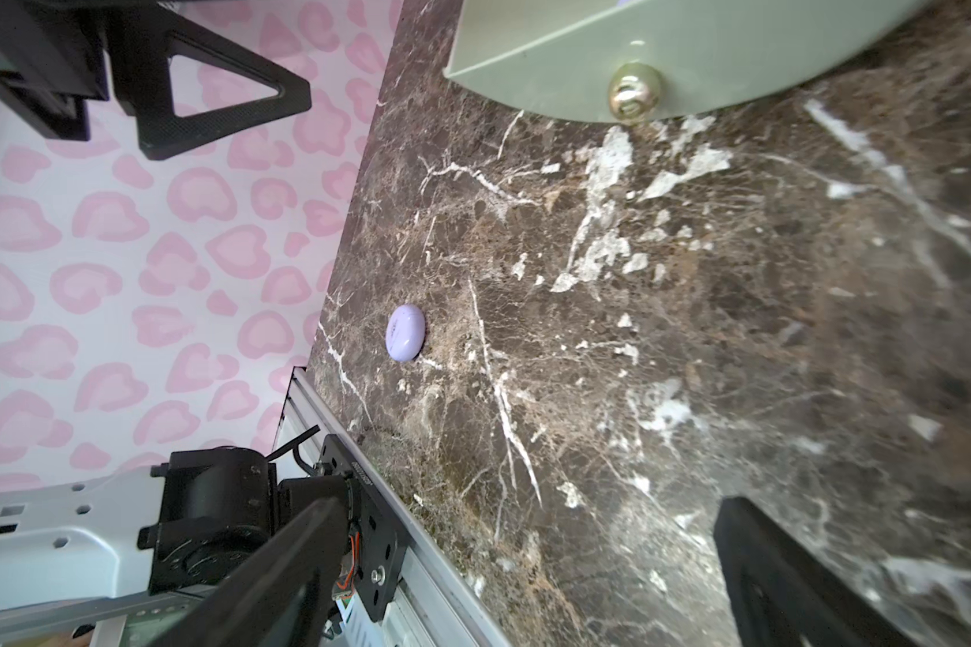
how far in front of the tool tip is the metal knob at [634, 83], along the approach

0.121 meters

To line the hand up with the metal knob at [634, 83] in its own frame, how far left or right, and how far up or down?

0.045 meters to the right, then 0.092 meters up

